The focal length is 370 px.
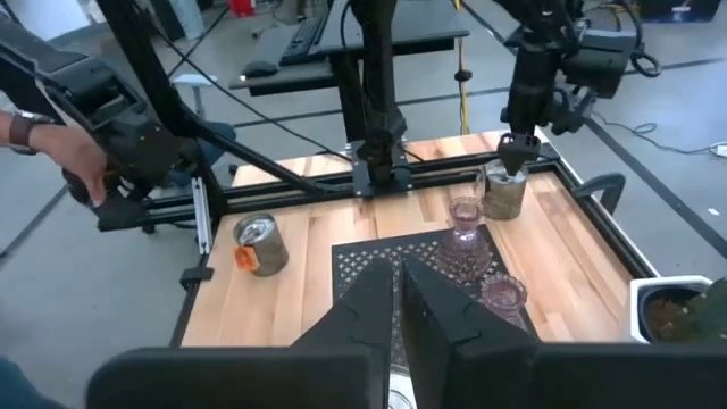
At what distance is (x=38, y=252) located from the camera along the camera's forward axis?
2.142 m

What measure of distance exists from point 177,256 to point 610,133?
2655 millimetres

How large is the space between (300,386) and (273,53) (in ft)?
4.661

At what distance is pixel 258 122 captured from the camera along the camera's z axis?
2.820 metres

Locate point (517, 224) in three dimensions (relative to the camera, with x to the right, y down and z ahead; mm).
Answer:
(293, 33, 685)

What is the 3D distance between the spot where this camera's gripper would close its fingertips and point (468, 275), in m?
0.365

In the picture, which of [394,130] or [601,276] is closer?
[601,276]

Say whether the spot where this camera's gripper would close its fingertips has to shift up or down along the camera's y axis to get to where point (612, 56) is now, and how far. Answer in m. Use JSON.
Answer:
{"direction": "up", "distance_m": 0.201}

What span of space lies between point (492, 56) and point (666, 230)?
2.200 m

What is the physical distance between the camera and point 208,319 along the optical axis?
619mm

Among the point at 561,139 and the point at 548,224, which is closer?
the point at 548,224

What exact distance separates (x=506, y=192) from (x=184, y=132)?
1.947 ft

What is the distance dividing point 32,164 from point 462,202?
150.41 inches

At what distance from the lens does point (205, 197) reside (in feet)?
2.496

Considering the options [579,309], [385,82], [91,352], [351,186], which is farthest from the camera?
[91,352]

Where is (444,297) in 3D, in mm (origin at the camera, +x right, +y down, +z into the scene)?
(18, 19, 77)

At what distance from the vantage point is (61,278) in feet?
6.394

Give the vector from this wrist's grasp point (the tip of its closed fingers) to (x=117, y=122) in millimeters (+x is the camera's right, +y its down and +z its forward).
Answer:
(-253, -103, 256)

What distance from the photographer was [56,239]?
222.0 cm

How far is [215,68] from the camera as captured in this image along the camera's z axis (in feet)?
11.809

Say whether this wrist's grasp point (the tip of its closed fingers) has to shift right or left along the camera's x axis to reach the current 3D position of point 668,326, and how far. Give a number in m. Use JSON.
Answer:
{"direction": "right", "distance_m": 0.310}

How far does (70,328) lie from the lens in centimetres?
168.9

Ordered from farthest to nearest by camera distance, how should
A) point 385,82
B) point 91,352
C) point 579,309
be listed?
point 91,352
point 385,82
point 579,309

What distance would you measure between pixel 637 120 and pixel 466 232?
260.4 centimetres

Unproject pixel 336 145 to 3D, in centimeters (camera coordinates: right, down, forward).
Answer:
(-15.6, -40.3, 245.3)

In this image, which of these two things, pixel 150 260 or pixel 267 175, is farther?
pixel 150 260

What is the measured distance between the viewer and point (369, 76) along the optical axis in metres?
0.633
